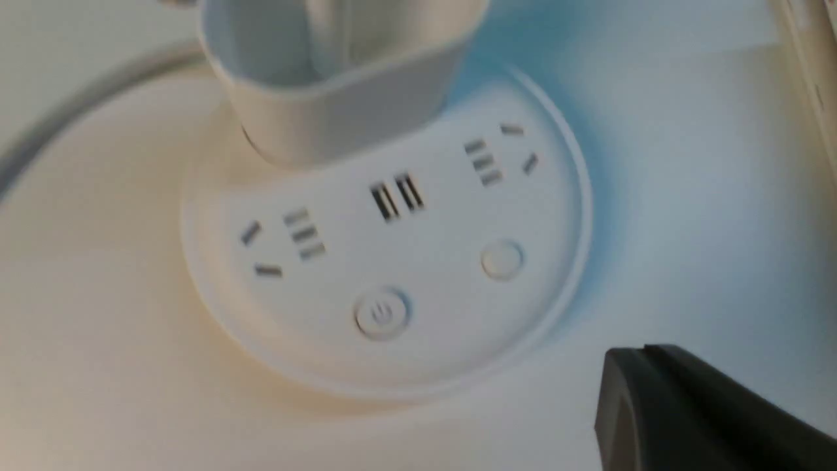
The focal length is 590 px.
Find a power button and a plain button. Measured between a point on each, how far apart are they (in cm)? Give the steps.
Power button: pixel (381, 314), depth: about 17.8 cm
Plain button: pixel (501, 260), depth: about 18.5 cm
Difference in the image plane: about 4.0 cm
Depth difference = 18.5 - 17.8 = 0.7 cm
Straight-line distance = sqrt(difference in the image plane^2 + depth difference^2) = sqrt(4.0^2 + 0.7^2) = 4.1 cm
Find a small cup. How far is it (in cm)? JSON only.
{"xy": [327, 86], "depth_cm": 13.4}
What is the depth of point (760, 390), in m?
0.220
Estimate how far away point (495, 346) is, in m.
0.183
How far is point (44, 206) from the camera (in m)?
0.202
